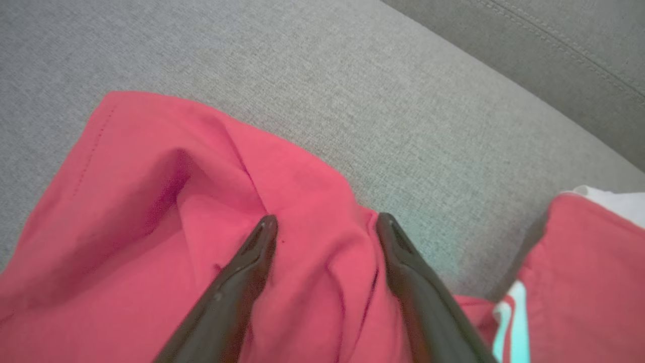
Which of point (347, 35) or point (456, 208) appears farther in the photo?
point (347, 35)

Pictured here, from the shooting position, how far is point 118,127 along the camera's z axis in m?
0.109

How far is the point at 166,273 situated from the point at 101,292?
27mm

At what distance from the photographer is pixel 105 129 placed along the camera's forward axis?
0.362 feet

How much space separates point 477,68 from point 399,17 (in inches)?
2.53

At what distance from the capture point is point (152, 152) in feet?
0.317

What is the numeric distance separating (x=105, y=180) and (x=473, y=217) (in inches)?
6.48

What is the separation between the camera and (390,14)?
16.9 cm

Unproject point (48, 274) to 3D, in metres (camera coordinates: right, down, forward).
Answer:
(-0.099, 0.026, 0.085)

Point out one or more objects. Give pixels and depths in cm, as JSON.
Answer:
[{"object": "red folds", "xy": [201, 201], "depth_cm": 10.7}]

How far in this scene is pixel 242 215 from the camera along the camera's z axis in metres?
0.109

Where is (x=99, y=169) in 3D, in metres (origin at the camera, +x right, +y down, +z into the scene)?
(-0.094, -0.014, 0.102)

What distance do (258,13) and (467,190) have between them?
0.168 metres

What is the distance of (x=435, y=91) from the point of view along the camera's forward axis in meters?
0.148

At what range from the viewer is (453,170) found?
0.428 feet

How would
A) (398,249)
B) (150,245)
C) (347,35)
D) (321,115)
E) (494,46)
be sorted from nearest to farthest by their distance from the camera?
1. (398,249)
2. (150,245)
3. (321,115)
4. (347,35)
5. (494,46)

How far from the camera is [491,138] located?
13.9 cm

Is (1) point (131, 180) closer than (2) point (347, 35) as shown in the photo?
Yes
